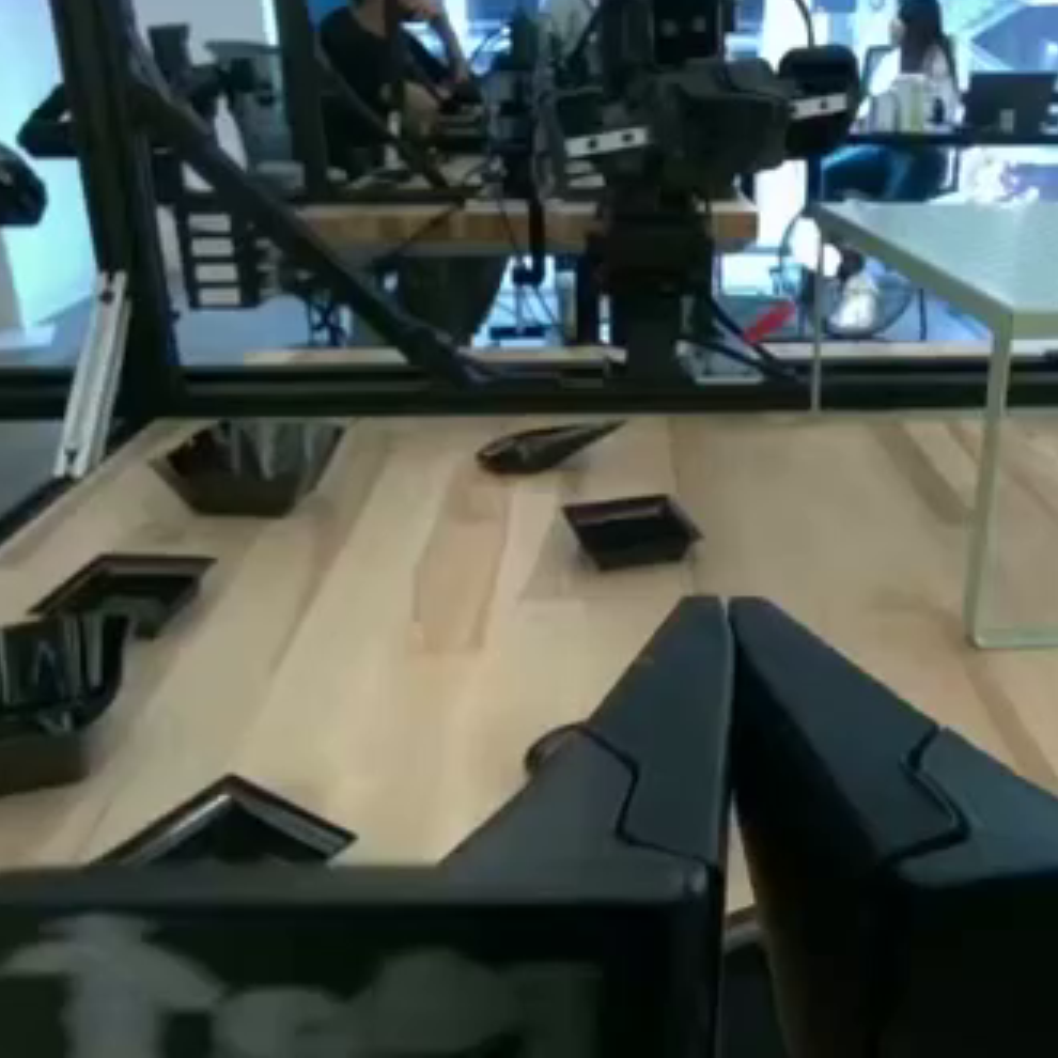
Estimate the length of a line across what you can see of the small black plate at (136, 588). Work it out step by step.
Physical span: about 6.9 cm
Edges: (46, 597), (193, 597)
Span in pixels = 193 - 46 = 147 px
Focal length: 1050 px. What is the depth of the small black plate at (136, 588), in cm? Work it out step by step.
Depth = focal length * physical span / span in pixels = 1050 * 6.9 / 147 = 49.3 cm
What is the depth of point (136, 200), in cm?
69.2
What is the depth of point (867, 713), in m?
0.077
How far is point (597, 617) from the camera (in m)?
0.489
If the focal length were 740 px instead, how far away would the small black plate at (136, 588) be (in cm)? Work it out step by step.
Depth = focal length * physical span / span in pixels = 740 * 6.9 / 147 = 34.7 cm
